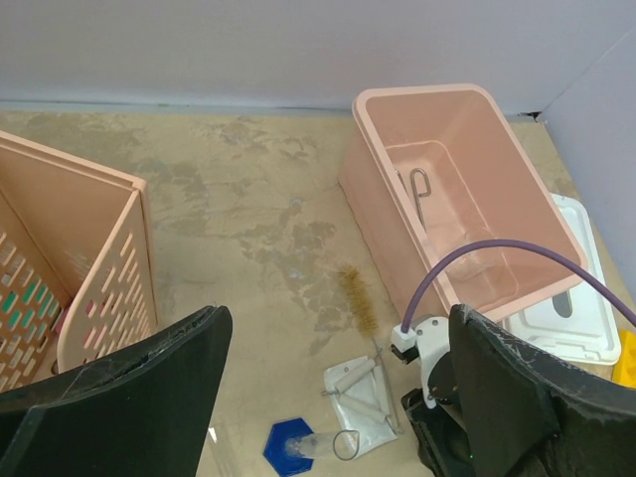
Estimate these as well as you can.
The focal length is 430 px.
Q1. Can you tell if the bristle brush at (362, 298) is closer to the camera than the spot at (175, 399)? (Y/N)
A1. N

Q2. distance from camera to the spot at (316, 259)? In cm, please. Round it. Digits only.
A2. 54

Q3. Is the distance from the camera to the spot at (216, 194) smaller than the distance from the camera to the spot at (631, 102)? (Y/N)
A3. Y

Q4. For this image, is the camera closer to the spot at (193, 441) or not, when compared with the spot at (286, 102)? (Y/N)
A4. Y

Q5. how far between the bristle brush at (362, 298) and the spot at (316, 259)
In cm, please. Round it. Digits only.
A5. 8

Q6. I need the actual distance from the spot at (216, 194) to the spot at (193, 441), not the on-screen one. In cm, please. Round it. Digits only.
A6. 44

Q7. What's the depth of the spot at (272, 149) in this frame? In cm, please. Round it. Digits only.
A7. 59

